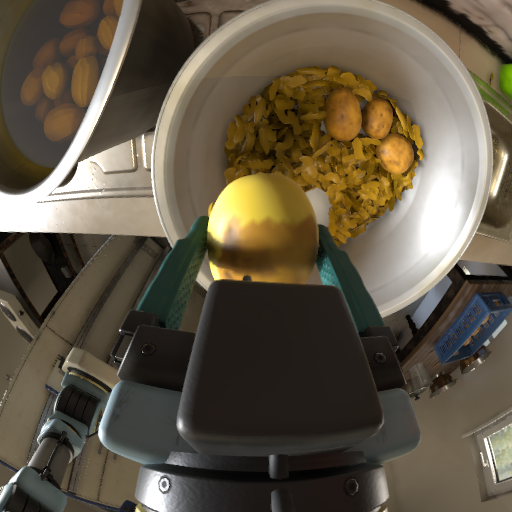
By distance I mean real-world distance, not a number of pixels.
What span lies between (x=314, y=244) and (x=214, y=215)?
59mm

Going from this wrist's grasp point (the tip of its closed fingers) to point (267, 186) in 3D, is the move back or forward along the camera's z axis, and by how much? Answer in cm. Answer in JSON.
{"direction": "back", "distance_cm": 5.3}

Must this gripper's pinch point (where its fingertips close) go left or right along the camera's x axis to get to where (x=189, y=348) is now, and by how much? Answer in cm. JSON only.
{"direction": "left", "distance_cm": 2.3}

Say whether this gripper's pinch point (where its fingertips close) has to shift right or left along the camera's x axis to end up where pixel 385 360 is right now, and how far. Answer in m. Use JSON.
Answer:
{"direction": "right", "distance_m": 0.034}

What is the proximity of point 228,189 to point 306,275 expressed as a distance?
0.069 metres

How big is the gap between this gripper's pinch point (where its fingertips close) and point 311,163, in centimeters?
22.6

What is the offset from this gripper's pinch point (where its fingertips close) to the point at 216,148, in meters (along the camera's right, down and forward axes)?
(-0.061, -0.135, 0.135)

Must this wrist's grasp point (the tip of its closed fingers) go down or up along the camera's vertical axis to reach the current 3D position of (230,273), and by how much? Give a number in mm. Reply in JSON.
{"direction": "down", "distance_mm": 30}

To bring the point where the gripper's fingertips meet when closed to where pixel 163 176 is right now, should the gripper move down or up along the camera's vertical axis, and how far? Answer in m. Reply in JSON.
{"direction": "up", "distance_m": 0.064}

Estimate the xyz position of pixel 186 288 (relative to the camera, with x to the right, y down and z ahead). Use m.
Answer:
(-0.033, 0.015, 0.104)

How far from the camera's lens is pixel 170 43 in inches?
6.68

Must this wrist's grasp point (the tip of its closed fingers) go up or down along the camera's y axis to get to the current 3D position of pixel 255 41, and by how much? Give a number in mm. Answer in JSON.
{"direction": "up", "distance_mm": 195}

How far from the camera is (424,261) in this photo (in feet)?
1.040

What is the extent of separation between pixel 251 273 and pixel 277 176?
5.6cm

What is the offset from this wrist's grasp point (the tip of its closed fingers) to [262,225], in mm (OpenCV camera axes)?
(-1, 4, -54)

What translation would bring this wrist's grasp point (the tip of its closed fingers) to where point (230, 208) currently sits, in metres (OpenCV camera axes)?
(-0.018, -0.005, -0.051)

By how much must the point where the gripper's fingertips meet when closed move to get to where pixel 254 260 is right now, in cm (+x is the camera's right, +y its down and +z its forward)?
(-0.5, 2.2, -4.6)

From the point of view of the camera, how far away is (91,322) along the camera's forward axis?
661 millimetres

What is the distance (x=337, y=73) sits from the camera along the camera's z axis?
0.249 meters

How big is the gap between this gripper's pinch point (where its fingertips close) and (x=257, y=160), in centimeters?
21.4
